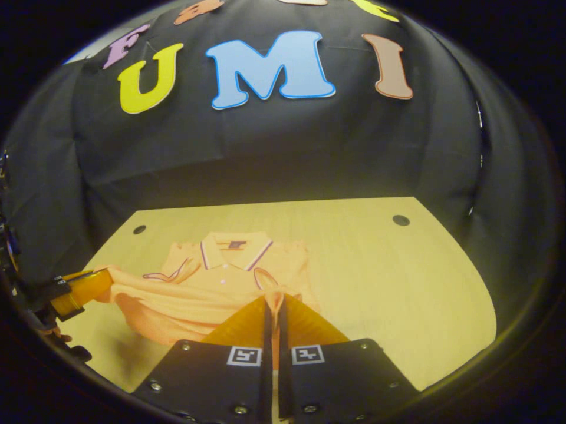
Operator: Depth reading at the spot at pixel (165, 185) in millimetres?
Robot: 566 millimetres
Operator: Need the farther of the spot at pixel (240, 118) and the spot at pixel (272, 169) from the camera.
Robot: the spot at pixel (272, 169)
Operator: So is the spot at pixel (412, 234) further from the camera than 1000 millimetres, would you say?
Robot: no
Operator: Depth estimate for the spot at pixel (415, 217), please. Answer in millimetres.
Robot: 473 millimetres
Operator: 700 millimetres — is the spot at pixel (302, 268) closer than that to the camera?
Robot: yes
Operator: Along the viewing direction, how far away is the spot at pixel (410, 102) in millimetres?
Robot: 388 millimetres
